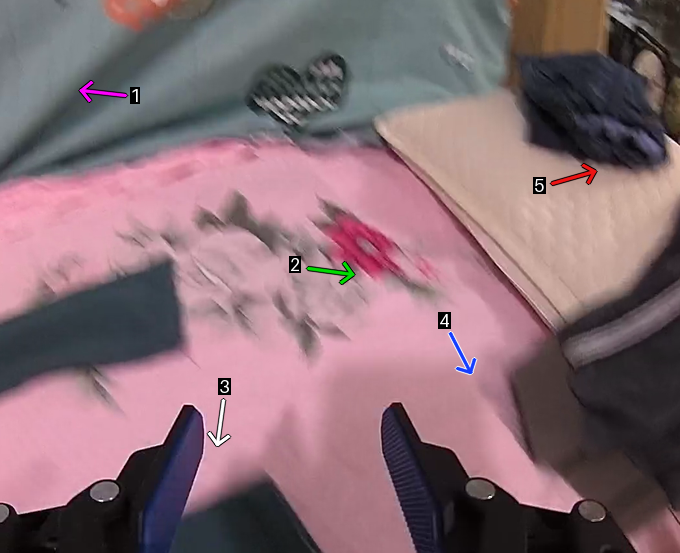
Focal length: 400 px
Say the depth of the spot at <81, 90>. ~13.5 inches.
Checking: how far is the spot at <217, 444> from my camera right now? ~7.9 inches.
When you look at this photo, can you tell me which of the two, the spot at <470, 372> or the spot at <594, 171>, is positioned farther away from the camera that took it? The spot at <594, 171>.
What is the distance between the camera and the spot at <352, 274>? ~12.8 inches.
